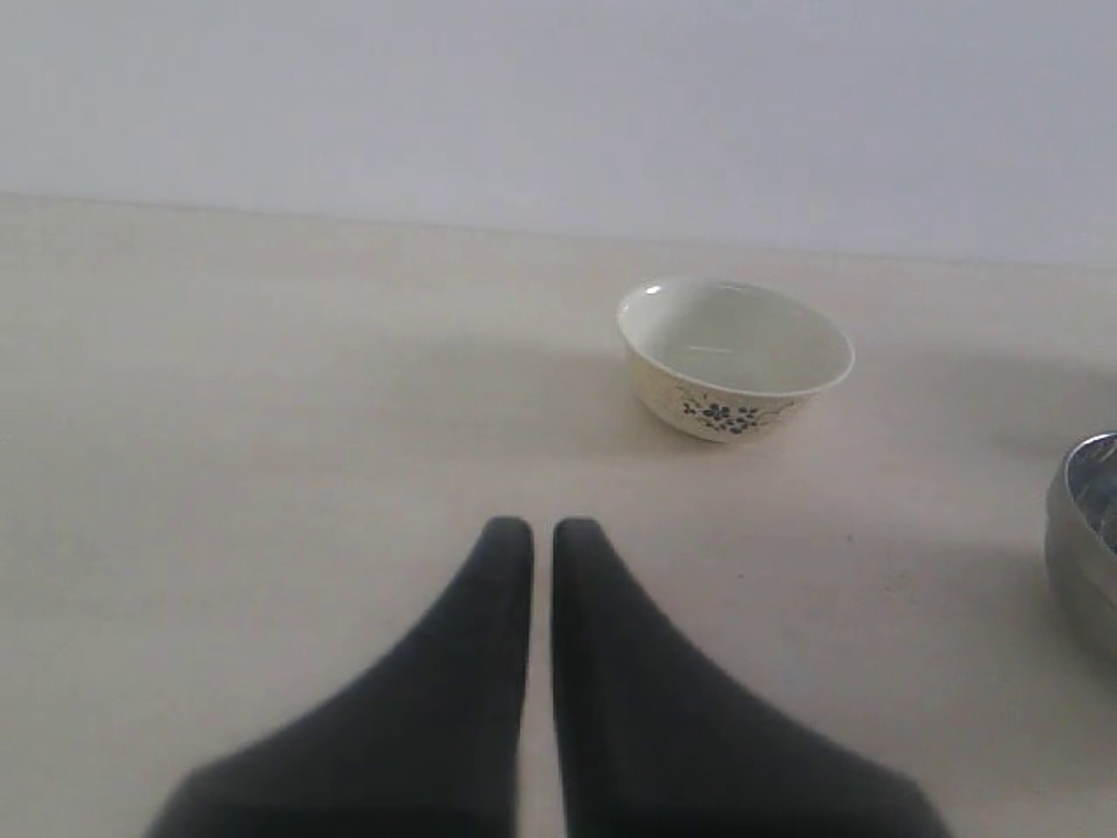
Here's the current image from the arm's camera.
> How wide is the white bowl at (735, 358) where the fingers would close on it? Answer in inches. Leave out the unit.
4.5
> For this image, determine the depth of the white bowl at (735, 358). Answer in inches. Leave out the unit.
20.4
